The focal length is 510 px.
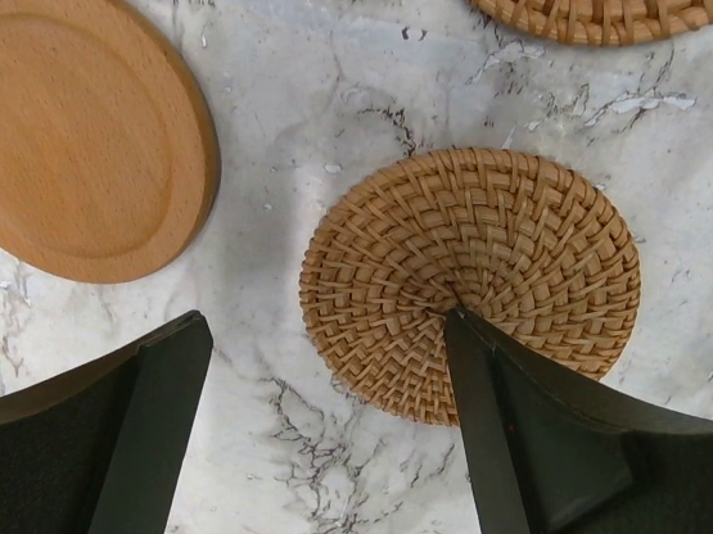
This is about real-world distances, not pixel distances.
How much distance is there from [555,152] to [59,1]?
0.131m

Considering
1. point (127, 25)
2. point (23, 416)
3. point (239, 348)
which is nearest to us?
point (23, 416)

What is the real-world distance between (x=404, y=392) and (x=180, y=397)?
2.93 inches

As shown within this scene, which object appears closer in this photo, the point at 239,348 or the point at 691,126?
the point at 691,126

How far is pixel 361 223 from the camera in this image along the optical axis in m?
0.142

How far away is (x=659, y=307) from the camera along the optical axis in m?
0.149

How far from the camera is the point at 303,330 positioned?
169mm

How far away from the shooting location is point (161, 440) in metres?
0.110

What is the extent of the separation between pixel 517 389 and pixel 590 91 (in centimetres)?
7.9

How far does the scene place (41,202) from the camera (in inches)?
5.91

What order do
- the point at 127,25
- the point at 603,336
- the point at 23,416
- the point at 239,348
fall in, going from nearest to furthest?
the point at 23,416 → the point at 127,25 → the point at 603,336 → the point at 239,348

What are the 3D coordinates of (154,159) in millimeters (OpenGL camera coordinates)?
(-57, 30, -139)

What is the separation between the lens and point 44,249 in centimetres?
15.8

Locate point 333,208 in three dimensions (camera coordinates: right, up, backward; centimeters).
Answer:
(-0.7, 1.7, -14.4)

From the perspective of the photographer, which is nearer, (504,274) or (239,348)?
(504,274)

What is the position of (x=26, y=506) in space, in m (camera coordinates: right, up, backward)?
(-0.043, -0.031, -0.065)

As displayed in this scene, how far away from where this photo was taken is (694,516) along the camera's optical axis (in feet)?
0.165

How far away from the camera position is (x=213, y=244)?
0.157 metres

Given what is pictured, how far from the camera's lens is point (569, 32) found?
11.3 cm

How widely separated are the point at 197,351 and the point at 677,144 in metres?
0.136

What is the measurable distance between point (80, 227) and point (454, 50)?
4.74 inches

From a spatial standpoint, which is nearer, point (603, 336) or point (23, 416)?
point (23, 416)

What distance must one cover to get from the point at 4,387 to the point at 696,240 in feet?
0.825
